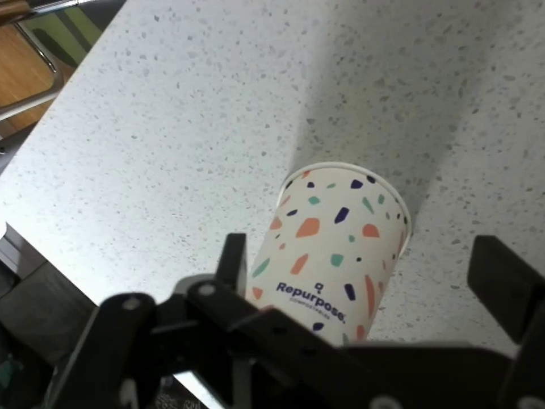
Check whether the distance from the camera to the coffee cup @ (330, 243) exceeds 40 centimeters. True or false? false
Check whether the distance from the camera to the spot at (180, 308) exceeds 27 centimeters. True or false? false
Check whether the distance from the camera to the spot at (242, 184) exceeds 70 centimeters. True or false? false
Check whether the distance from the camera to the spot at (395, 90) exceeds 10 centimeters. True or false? true
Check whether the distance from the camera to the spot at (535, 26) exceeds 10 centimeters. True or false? true
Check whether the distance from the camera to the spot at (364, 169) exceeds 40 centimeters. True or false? false
